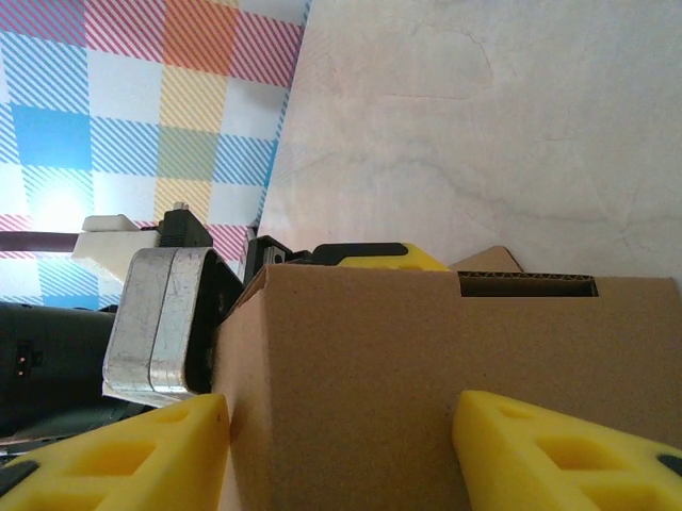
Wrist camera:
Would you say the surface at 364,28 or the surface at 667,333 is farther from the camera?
The surface at 364,28, by depth.
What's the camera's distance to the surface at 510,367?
I'd say 4.1 inches.
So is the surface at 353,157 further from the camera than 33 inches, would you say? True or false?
False.
